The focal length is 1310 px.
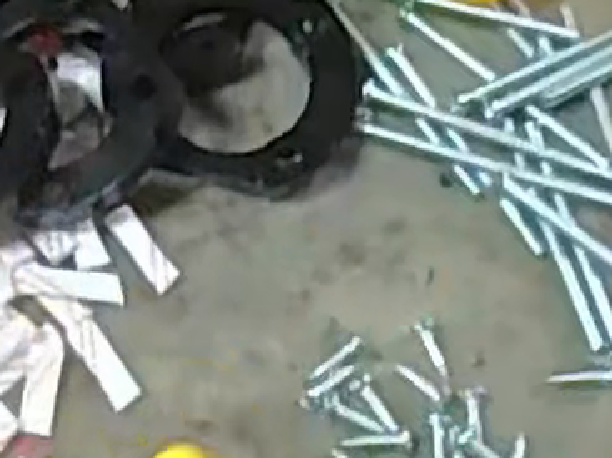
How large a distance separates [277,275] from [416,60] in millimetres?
67

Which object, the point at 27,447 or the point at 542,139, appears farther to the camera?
the point at 542,139

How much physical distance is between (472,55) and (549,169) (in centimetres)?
3.5

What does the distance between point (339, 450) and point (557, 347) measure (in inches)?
2.14

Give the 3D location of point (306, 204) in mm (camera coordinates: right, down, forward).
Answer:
(0, -6, 303)

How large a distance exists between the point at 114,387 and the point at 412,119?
0.315 ft

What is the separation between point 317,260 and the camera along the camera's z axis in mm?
297

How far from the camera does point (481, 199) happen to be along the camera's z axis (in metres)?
0.307

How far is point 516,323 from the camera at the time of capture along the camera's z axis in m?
0.294

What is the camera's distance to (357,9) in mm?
327

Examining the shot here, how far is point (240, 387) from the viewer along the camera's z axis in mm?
284

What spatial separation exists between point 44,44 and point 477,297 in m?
0.120

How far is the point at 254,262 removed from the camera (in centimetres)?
29.6

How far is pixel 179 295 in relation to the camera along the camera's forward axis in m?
0.290

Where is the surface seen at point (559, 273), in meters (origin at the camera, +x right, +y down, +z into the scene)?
(0.056, 0.010, 0.297)

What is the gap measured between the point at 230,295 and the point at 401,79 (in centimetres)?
7.0

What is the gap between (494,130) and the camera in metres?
0.312

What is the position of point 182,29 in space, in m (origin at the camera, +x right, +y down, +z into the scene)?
(-0.029, -0.048, 0.309)

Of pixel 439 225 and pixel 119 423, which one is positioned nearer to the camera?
pixel 119 423

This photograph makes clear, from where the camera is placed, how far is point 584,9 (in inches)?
13.13
